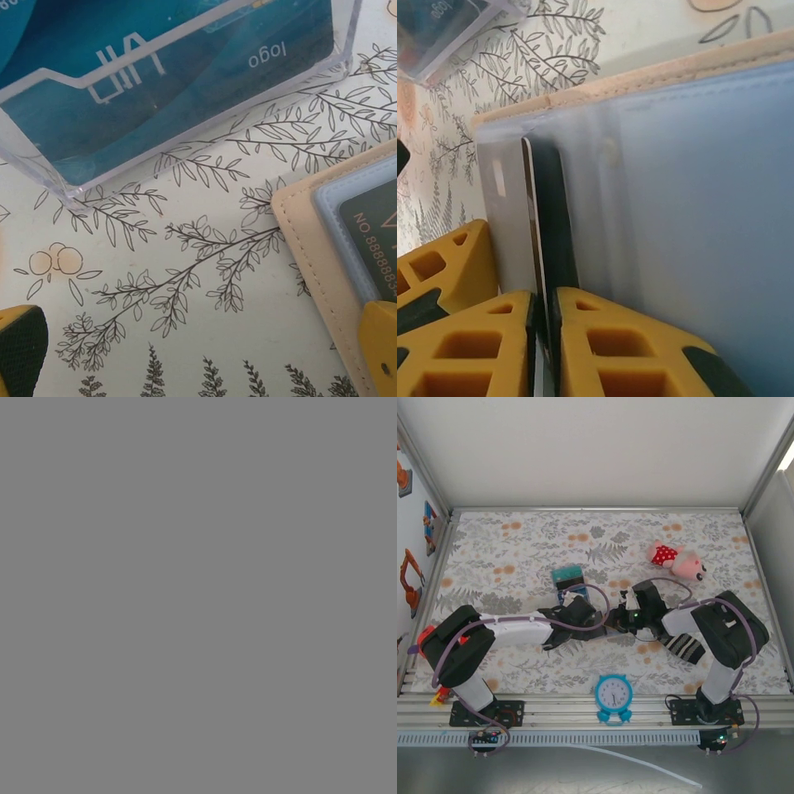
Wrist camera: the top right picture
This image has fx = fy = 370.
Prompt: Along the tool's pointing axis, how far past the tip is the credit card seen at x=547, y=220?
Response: 1.5 centimetres

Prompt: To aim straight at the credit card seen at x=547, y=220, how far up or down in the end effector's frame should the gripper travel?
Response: Up 1.6 centimetres

